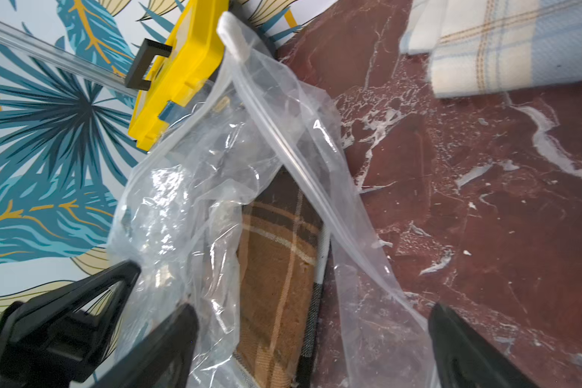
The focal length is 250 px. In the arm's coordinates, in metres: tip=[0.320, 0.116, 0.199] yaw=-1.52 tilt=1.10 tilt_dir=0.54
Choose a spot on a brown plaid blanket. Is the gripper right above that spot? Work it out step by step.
Brown plaid blanket: pixel (279, 262)
Where the gripper would land: (457, 308)
Offset right in the image ≈ -0.175 m
Offset up in the image ≈ 0.045 m
Image right, in the arm's axes = (cos(yaw), sin(yaw)) = (cos(-1.52), sin(-1.52)) = (0.051, -0.999)
Image up, in the arm's axes = (-sin(yaw), cos(yaw)) = (0.999, 0.051)
Move = offset right × image right + offset up × image up = -0.175 × (0.051, -0.999) + 0.045 × (0.999, 0.051) = (0.036, 0.177) m
New position = tip + move = (0.320, 0.116) + (0.036, 0.177) = (0.356, 0.293) m
Length of the move = √(0.036² + 0.177²) = 0.181 m
Lined up (within 0.02 m)? 0.181 ≥ 0.02, so no
